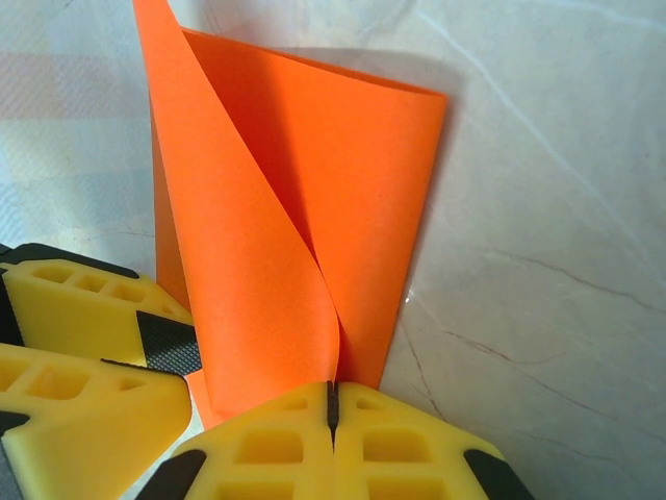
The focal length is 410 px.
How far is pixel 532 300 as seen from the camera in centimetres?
5.9

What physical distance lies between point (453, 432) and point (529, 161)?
4.4 cm

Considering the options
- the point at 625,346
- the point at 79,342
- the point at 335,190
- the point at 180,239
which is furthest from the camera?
the point at 79,342

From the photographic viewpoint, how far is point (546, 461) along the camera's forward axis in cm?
6.5

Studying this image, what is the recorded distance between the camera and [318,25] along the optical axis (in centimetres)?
7.2

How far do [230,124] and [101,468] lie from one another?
81 millimetres

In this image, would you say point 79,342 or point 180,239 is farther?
point 79,342

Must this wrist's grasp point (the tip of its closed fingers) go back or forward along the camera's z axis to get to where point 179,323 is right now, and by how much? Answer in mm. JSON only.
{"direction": "forward", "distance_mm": 37}

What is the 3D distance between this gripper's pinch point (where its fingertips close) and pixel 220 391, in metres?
0.034

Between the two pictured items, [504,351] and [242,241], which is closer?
[504,351]

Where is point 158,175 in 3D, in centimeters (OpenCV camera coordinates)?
(-5.2, -2.4, 12.6)

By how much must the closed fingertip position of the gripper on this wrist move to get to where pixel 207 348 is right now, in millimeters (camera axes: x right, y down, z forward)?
(-33, -10, 12)

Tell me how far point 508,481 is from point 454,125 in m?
0.050

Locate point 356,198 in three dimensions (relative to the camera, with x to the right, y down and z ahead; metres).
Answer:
(0.005, -0.009, 0.071)

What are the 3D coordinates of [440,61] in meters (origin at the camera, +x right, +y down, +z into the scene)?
(0.016, -0.028, 0.059)

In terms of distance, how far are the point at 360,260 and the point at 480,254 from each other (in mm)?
21

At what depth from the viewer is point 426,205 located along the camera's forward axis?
67 mm

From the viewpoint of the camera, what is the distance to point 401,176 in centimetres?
6.5

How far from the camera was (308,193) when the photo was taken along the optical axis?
7.8 cm

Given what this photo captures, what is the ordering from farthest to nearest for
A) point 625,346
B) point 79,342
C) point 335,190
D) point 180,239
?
point 79,342 → point 180,239 → point 335,190 → point 625,346

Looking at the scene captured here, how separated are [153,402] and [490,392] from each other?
78 mm

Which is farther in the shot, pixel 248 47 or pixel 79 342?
pixel 79 342

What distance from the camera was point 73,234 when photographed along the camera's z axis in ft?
0.676

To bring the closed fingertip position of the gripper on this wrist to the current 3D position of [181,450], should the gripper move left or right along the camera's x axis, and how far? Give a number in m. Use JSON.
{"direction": "left", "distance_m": 0.024}

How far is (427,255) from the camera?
6.9cm

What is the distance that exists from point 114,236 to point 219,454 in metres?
0.131

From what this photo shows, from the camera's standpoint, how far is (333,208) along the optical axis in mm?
75
